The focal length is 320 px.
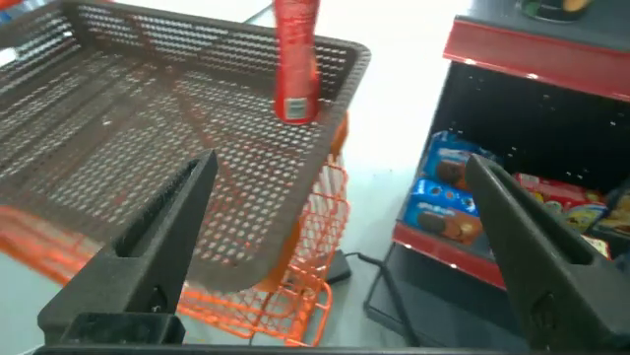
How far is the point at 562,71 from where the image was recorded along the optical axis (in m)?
0.321

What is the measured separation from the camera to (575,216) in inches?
23.60

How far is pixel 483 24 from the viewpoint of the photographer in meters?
0.339

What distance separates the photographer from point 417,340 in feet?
2.948

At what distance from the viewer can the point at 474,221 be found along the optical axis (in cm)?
57.3

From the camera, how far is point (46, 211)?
335mm

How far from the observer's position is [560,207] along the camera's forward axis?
600mm

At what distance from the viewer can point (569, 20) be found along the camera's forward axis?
32.8 cm
